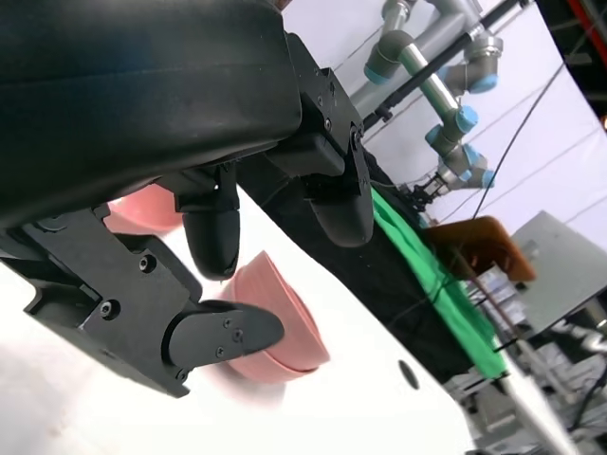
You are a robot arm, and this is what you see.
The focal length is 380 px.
So how far is pixel column 211, row 318 from pixel column 436, row 345?
A. 15.4 in
B. 25.0 in
C. 65.5 in
D. 40.4 in
-> D
Q: distance between pixel column 334, row 307 and pixel column 97, row 383?
A. 27.5 in
B. 9.5 in
C. 16.2 in
-> C
Depth estimate for pixel column 302, row 215, please.
A. 18.1 in
B. 9.1 in
C. 35.9 in
D. 71.2 in
-> C
What's the camera's distance to pixel column 566, row 257?
A. 87.7 in
B. 35.7 in
C. 22.8 in
D. 56.0 in
-> D
Which is closest to the camera between pixel column 233, row 30 and pixel column 97, row 383?
A. pixel column 97, row 383
B. pixel column 233, row 30
-> B
From this vantage point, how far off is pixel column 211, row 318?
A. 8.5 in
B. 4.1 in
-> B
